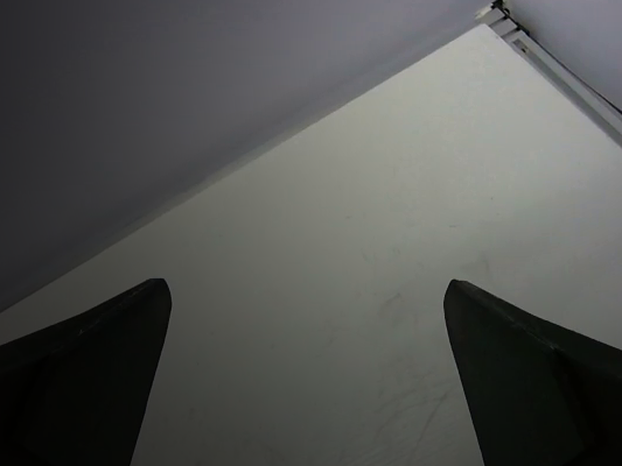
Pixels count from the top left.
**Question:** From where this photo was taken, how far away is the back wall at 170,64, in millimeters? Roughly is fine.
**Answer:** 538mm

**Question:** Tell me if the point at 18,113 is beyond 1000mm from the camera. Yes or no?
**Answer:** no

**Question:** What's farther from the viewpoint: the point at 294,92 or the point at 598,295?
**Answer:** the point at 294,92

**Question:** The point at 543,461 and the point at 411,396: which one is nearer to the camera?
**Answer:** the point at 543,461

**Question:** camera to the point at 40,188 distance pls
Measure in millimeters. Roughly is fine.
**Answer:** 624mm

